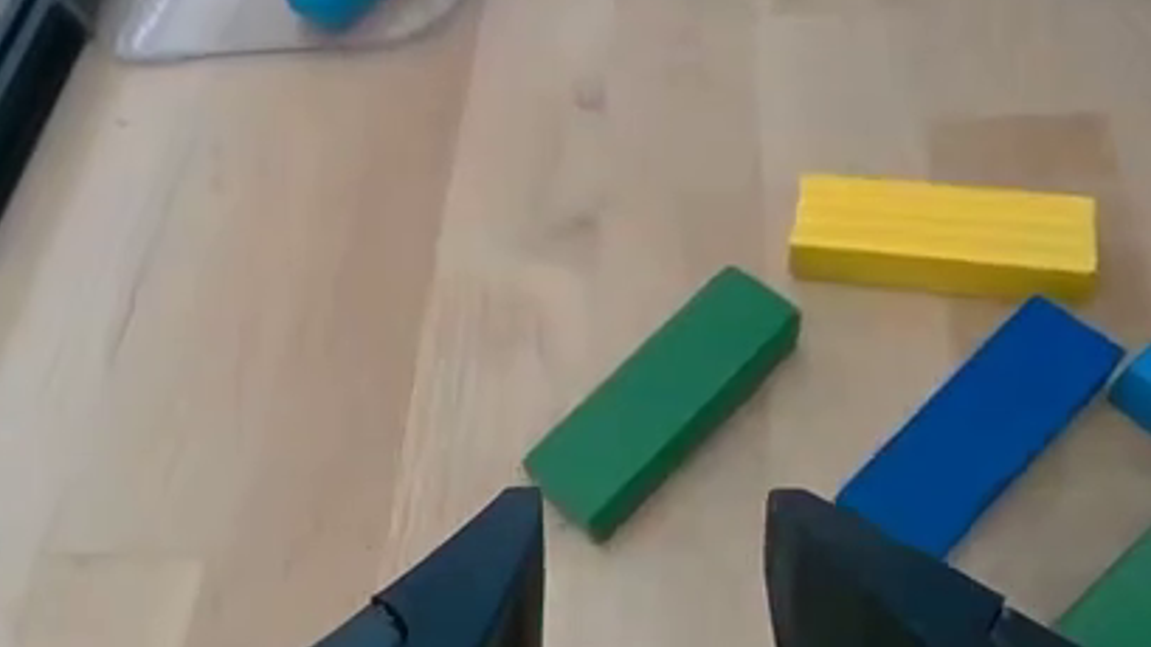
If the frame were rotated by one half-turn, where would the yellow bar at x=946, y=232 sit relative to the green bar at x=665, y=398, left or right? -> left
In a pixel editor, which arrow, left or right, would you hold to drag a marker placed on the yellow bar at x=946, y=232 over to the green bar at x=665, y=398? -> left
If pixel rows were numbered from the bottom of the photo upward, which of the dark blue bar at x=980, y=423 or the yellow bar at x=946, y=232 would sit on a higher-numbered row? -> the yellow bar
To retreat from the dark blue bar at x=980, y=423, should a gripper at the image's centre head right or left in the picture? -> left
